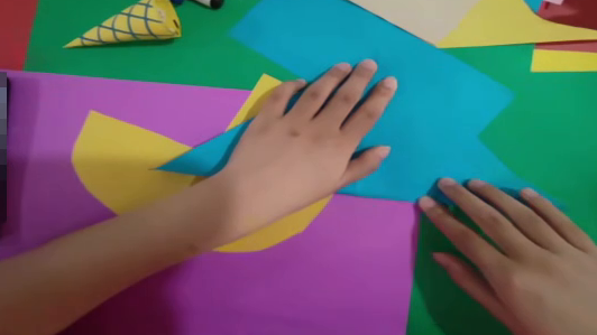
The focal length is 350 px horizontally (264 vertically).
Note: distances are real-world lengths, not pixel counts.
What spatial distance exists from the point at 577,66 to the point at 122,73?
34.4cm

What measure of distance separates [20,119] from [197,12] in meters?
0.170

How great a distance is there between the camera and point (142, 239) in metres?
0.207

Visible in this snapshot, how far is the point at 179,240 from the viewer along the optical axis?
21.2cm

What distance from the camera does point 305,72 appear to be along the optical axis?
0.248 metres

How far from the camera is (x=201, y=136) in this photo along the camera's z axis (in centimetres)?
26.1

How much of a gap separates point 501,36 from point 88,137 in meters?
0.322

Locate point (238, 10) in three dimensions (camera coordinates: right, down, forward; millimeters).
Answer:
(-46, -157, 243)

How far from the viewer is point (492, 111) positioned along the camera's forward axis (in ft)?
0.825

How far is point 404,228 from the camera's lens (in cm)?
26.9

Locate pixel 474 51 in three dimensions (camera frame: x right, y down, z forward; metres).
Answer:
(0.131, -0.114, 0.241)

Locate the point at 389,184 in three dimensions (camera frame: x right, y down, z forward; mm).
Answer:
(67, 15, 263)

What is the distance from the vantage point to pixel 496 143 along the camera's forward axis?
0.840 ft

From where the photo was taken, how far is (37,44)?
0.256 m

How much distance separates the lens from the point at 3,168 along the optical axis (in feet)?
0.926
